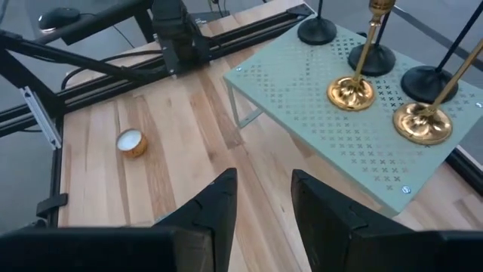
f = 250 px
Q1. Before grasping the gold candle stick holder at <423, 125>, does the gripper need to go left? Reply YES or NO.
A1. NO

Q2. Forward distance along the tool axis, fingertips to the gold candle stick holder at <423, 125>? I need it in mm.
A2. 197 millimeters

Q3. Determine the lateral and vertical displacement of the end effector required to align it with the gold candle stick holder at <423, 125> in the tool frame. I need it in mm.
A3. right 219 millimeters and down 38 millimeters

